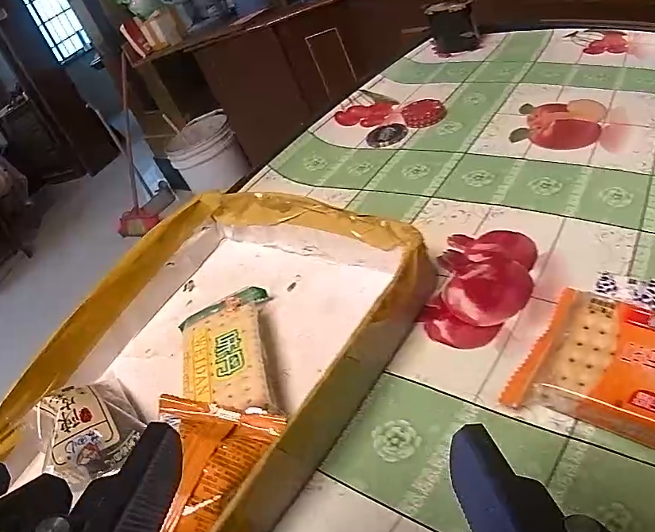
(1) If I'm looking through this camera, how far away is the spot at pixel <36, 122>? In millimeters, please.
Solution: About 3350 mm
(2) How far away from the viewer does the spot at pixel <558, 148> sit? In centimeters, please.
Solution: About 31.6 cm
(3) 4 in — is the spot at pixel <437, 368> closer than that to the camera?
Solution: No
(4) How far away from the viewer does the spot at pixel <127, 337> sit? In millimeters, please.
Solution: About 314 mm
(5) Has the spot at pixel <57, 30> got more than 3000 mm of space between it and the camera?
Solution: Yes
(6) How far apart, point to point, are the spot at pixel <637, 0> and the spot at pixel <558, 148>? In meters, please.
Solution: About 0.911 m
